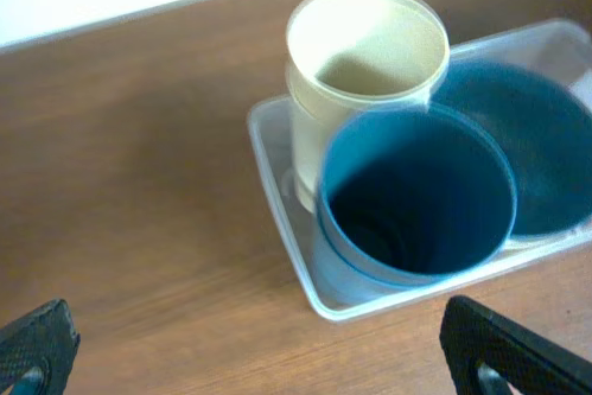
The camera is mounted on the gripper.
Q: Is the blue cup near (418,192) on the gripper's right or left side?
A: right
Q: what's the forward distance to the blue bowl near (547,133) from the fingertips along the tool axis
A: 0.262 m
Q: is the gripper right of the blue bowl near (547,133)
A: no
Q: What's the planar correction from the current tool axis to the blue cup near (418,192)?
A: right: 0.107 m / down: 0.051 m
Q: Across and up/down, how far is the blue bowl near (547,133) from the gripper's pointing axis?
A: right: 0.260 m / down: 0.041 m
